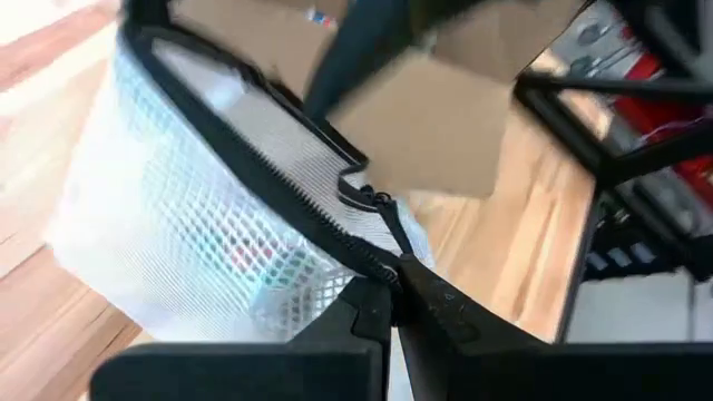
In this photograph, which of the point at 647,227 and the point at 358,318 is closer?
the point at 358,318

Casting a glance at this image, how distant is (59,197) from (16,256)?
4.9cm

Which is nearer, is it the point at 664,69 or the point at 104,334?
the point at 104,334

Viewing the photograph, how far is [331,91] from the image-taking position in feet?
0.286

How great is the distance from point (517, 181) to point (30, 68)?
548mm

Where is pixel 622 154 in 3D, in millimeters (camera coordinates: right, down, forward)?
(420, -80, 572)

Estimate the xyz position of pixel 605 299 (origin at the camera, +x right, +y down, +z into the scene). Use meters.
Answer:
(1.247, 0.483, 1.812)

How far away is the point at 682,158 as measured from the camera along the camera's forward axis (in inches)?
20.03

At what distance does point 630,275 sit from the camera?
689 mm

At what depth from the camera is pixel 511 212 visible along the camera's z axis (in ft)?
1.604

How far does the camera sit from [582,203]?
570mm

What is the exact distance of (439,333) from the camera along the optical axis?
0.210 feet

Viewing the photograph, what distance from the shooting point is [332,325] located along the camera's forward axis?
63 mm

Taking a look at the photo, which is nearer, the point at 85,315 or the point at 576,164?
the point at 85,315

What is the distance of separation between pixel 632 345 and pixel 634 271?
81.7cm

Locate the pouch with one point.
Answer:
[191,212]

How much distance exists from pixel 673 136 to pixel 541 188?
19.0cm

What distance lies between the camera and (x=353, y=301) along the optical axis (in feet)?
0.238
